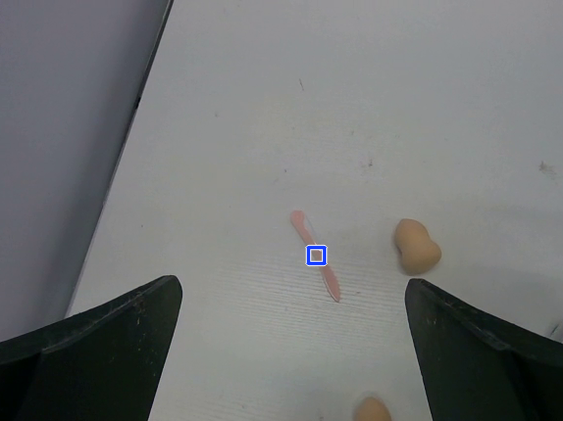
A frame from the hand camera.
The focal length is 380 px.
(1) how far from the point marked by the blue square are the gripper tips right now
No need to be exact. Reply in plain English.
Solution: Close to 25 centimeters.
